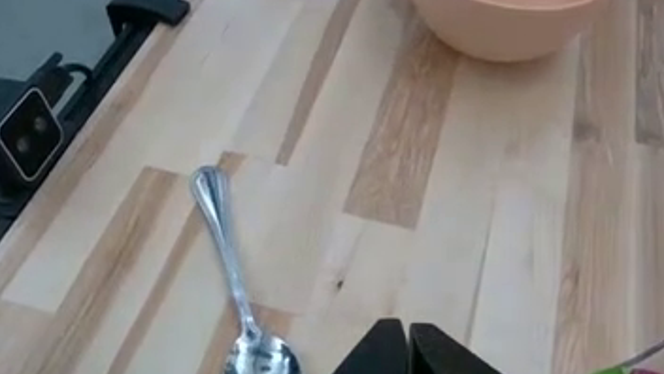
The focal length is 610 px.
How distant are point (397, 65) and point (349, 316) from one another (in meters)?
0.21

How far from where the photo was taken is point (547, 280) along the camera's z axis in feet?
1.14

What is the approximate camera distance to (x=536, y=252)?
359mm

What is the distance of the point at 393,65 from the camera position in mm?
464

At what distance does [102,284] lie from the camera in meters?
0.34

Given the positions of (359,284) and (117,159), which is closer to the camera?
(359,284)

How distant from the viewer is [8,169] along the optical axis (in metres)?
0.36

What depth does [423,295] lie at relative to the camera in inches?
13.36

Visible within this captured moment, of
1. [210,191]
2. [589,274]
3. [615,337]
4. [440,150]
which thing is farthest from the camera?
[440,150]

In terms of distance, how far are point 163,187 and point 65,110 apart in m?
0.09

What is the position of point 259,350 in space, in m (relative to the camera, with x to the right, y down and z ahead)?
(-0.036, 0.082, 0.303)

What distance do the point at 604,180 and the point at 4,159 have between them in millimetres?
367

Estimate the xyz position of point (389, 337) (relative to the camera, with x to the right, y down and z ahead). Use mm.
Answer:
(9, 23, 93)

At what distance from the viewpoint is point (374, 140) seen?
1.360 ft

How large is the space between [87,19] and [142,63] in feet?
5.24

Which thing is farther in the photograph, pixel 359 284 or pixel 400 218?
pixel 400 218

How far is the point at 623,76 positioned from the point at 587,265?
181 millimetres

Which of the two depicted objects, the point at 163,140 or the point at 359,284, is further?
the point at 163,140

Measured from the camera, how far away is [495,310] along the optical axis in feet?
1.09

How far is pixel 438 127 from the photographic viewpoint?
1.389 ft

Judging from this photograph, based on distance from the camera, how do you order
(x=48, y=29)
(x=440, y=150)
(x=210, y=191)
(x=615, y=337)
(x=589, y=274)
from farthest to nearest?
(x=48, y=29)
(x=440, y=150)
(x=210, y=191)
(x=589, y=274)
(x=615, y=337)

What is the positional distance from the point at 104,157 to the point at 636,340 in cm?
33.9

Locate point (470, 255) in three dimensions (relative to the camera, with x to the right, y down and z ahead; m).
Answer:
(0.082, 0.041, 0.357)
